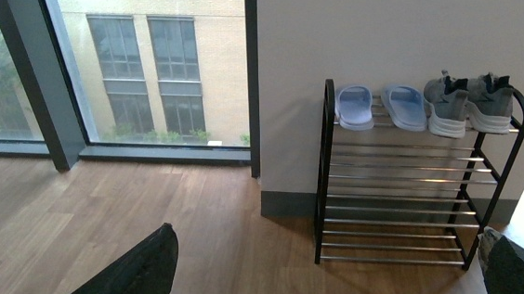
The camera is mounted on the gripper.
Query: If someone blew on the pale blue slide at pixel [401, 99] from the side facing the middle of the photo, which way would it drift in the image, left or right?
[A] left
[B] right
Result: [B]
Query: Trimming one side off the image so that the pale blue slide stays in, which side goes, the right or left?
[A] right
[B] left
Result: [B]
